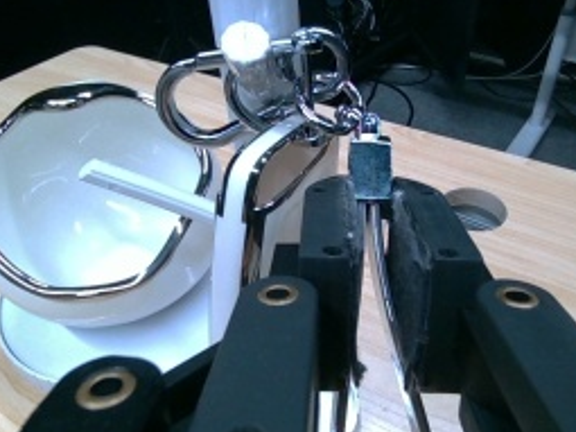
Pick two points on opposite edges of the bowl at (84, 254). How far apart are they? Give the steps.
Physical size ~ 13.2 cm
Edge pixels: (4, 123), (178, 297)
Size in pixels = sqrt((178 - 4)**2 + (297 - 123)**2) = 246 px
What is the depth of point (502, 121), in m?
1.73
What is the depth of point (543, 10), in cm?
178.5
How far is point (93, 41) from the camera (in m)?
1.29
